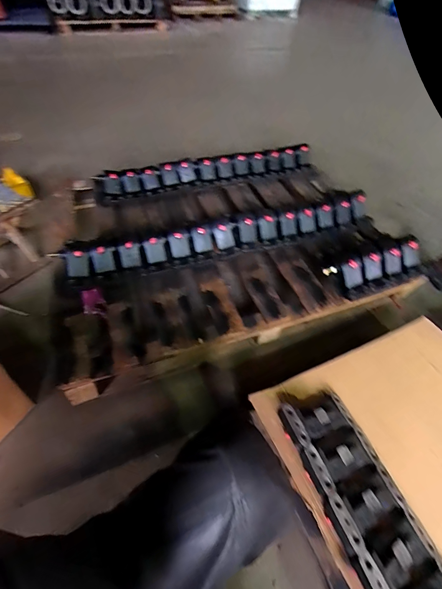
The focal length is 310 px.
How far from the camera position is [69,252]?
1.02 metres

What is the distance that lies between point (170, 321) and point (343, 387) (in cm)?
51.9

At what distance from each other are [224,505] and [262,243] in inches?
36.89

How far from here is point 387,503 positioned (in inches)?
24.00

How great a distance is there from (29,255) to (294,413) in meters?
1.15

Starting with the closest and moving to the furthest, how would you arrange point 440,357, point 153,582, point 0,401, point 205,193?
point 153,582, point 0,401, point 440,357, point 205,193

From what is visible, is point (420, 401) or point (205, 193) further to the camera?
point (205, 193)

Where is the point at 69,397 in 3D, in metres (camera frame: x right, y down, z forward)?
(-0.395, 0.267, 0.815)

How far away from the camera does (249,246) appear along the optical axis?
115.5 centimetres

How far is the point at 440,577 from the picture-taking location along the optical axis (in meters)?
0.55

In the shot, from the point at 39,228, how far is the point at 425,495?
1.62m

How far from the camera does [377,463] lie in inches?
26.06

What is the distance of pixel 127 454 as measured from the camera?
82.7 cm

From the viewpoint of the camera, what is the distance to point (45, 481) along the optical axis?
0.77 meters

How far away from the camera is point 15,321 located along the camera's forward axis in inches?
41.05

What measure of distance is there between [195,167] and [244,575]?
1.42 m

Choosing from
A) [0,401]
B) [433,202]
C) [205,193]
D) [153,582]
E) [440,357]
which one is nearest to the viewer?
[153,582]

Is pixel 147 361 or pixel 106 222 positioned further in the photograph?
pixel 106 222

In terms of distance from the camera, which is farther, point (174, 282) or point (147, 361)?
point (174, 282)

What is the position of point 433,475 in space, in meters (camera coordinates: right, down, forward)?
(0.486, 0.414, 0.717)

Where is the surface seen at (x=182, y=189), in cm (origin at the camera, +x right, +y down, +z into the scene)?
(-17.4, -47.6, 141.3)

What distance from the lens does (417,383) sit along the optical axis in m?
0.81

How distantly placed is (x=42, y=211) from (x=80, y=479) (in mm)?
1107
